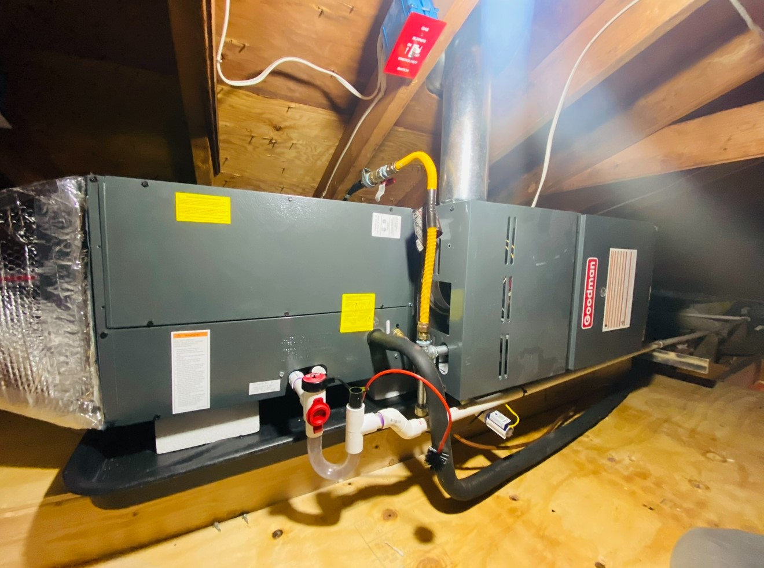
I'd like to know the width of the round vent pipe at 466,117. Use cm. 11.0cm
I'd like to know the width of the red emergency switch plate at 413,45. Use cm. 6.9cm
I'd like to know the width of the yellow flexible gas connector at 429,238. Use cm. 2.2cm
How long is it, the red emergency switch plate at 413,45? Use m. 0.135m
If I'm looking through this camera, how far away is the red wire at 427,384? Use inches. 25.9in
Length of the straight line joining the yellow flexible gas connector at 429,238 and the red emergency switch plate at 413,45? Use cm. 39.1cm
